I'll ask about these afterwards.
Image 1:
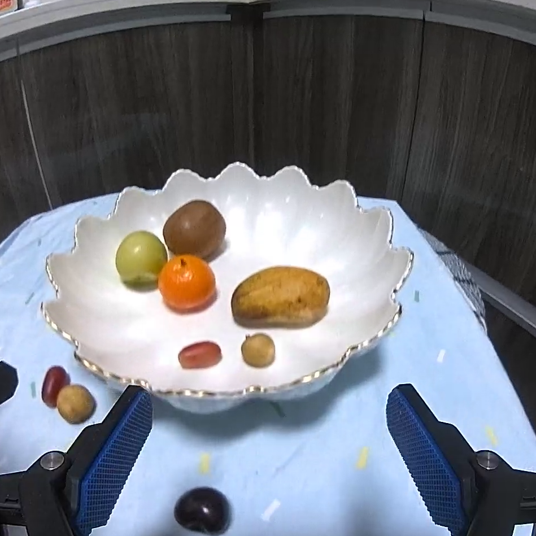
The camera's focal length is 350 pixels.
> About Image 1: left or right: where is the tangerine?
Left
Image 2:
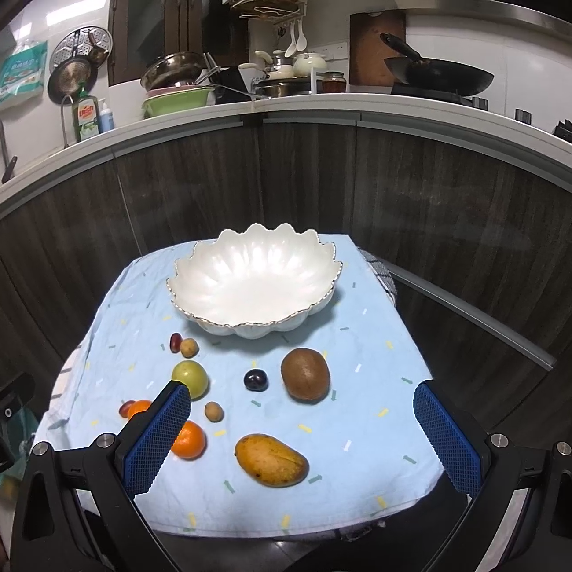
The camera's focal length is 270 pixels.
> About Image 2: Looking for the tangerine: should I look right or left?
Left
